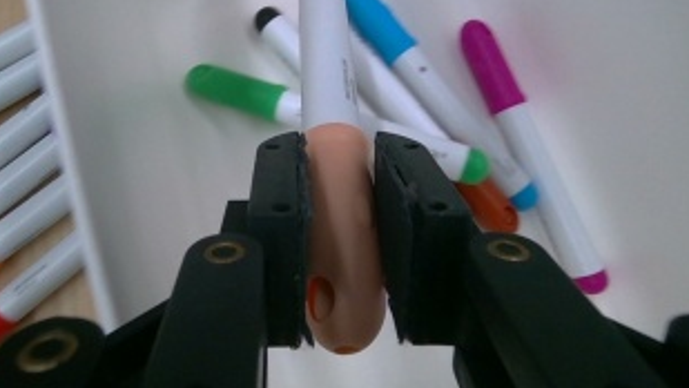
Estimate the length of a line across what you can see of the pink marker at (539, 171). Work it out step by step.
Physical span: about 13.3 cm
Edges: (469, 22), (596, 292)
Apparent span = sqrt((596 - 469)^2 + (292 - 22)^2) = 298 px
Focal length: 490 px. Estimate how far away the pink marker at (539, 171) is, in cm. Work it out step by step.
Distance from the camera = focal length * physical span / apparent span = 490 * 13.3 / 298 = 21.9 cm
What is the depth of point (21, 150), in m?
0.208
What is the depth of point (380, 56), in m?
0.227
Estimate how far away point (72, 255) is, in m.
0.197
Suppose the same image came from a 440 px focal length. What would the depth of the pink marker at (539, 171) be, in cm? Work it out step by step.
Distance from the camera = focal length * physical span / apparent span = 440 * 13.3 / 298 = 19.6 cm
